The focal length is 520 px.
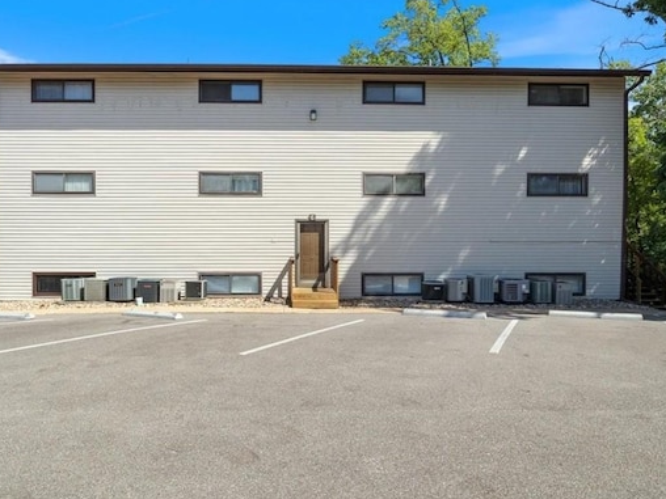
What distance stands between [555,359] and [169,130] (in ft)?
39.1

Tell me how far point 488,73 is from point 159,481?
14.7 metres

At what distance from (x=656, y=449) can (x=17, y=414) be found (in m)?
5.12

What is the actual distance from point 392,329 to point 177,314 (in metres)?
4.74

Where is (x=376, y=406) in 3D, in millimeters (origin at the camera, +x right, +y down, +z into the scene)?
(400, 1446, 4765)

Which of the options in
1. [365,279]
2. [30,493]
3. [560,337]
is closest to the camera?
[30,493]

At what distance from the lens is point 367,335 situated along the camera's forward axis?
8713mm

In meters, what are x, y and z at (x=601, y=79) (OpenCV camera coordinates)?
(7.75, -4.93, 15.65)

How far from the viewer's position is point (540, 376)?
5980mm

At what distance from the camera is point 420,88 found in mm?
15420

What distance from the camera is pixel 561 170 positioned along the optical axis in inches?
613

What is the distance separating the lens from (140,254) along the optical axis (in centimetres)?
1466

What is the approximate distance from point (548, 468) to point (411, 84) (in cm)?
1350

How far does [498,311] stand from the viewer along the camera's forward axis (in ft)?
42.8

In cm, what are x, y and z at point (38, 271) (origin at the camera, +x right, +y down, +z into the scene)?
(-842, 64, 1438)

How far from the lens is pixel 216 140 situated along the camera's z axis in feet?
48.7

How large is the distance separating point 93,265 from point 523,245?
1245 centimetres

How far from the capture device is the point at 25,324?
9.98 m

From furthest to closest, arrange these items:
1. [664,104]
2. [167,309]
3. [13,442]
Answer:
[664,104] → [167,309] → [13,442]

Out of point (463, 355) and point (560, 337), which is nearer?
point (463, 355)

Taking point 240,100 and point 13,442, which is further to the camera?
point 240,100

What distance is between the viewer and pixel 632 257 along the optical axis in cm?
1707
